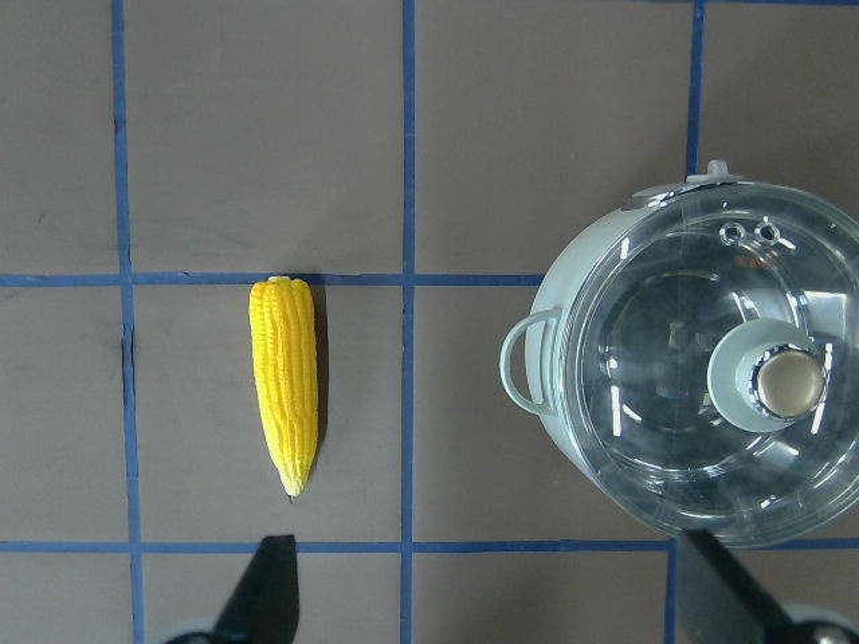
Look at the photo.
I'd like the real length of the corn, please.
Around 185 millimetres, longest side.
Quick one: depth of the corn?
488 millimetres.
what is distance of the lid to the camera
Roughly 369 millimetres from the viewpoint.
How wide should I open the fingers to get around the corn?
Around 48 millimetres across.
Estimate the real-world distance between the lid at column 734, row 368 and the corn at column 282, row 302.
Close to 324 millimetres.
